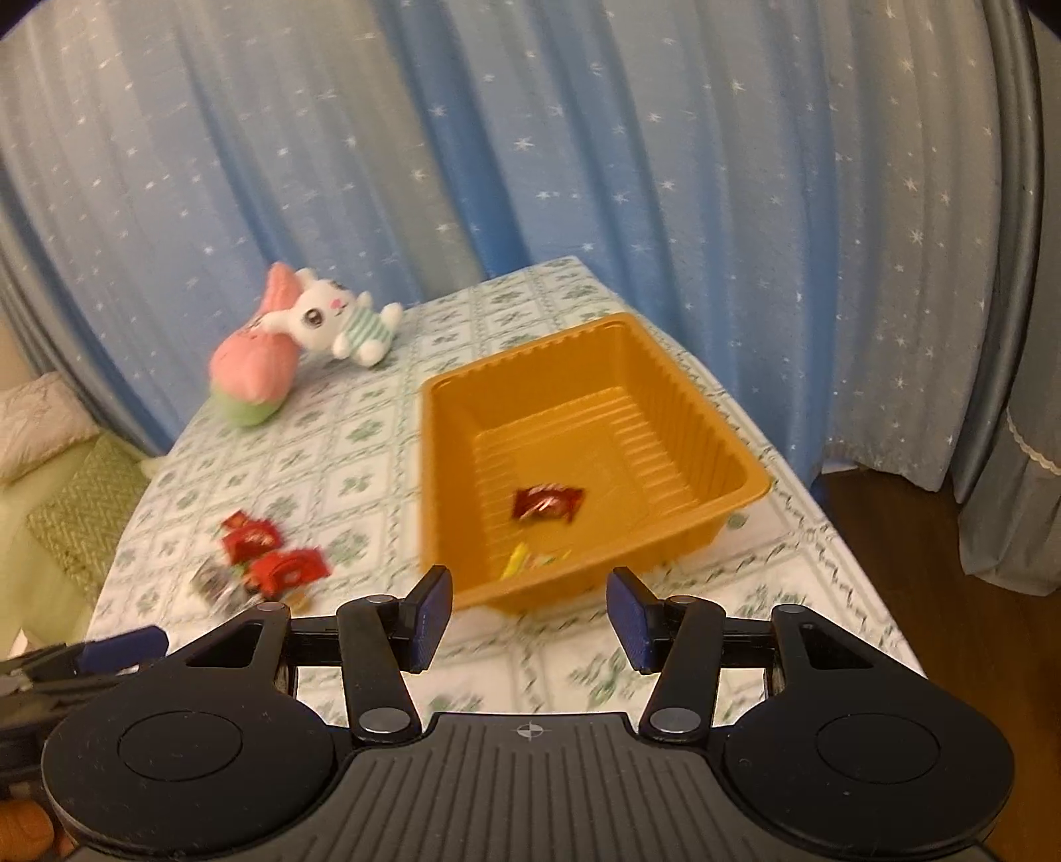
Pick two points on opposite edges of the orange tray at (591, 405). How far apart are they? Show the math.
Actual size ≈ 20.9 cm
Edge pixels: (421, 515), (716, 410)
Size in the image = √((716 - 421)² + (515 - 410)²) = 313 px
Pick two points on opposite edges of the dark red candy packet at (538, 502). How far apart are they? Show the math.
Actual size ≈ 5.2 cm
Edge pixels: (513, 501), (581, 504)
Size in the image = √((581 - 513)² + (504 - 501)²) = 68 px
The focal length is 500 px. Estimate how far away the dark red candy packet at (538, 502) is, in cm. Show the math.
Distance = focal length × actual size / size in the image = 500 × 5.2 / 68 = 38.2 cm
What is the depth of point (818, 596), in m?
0.257
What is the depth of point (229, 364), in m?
0.606
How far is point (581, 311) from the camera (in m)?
0.614
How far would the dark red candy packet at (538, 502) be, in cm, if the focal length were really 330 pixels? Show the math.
Distance = focal length × actual size / size in the image = 330 × 5.2 / 68 = 25.2 cm
